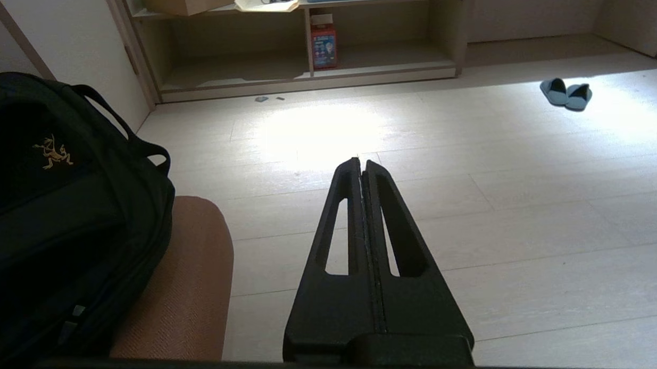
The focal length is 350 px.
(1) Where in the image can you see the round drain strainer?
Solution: The camera can't see the round drain strainer from here.
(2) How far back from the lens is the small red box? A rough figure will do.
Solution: Roughly 180cm.
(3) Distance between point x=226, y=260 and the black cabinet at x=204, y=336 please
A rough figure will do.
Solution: I can't answer that: there isn't a black cabinet in the photo.
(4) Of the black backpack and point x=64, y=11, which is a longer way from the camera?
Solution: Probably point x=64, y=11.
